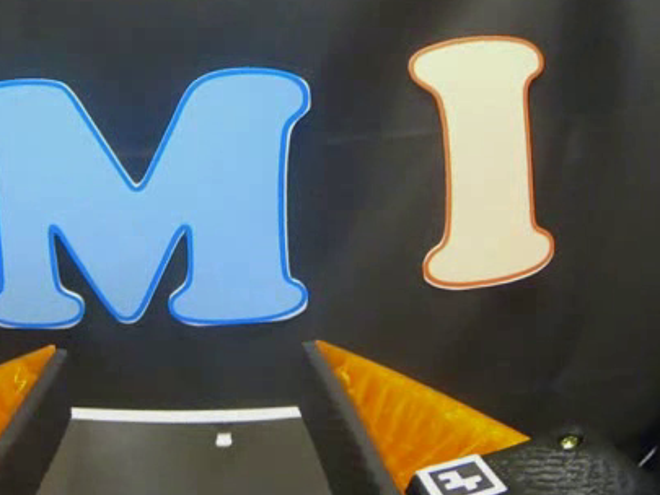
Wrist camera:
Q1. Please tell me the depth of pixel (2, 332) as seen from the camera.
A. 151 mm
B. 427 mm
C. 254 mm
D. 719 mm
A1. B

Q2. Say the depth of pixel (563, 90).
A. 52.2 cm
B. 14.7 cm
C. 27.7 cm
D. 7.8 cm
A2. A

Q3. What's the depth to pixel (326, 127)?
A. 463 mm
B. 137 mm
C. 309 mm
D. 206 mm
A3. A

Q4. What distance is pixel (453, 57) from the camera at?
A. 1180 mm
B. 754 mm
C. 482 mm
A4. C

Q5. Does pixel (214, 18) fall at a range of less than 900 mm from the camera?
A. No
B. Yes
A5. B

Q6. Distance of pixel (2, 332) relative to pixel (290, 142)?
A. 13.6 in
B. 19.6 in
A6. A

